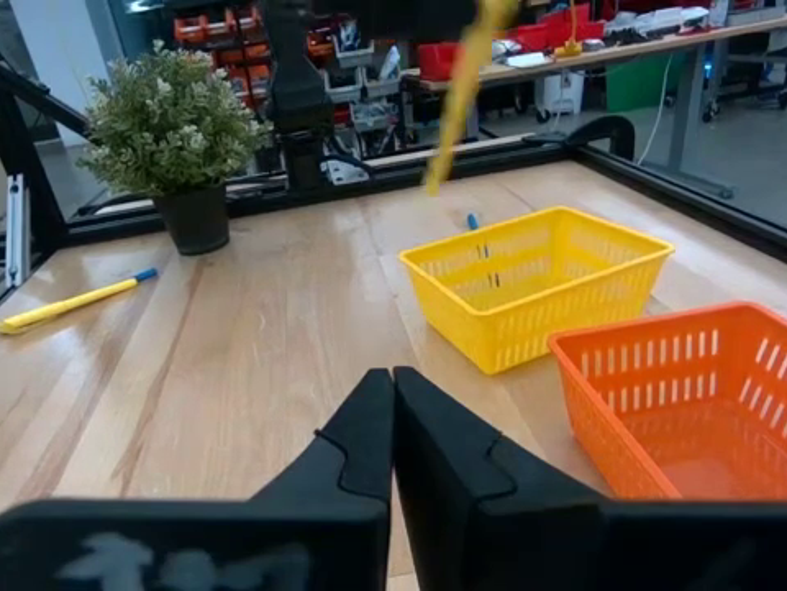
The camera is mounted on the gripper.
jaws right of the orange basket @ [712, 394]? no
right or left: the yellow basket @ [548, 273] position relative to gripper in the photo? right
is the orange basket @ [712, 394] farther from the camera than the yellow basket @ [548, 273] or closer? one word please closer
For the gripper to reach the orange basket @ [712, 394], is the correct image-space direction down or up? down
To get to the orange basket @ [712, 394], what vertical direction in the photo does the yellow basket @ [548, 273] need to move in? down
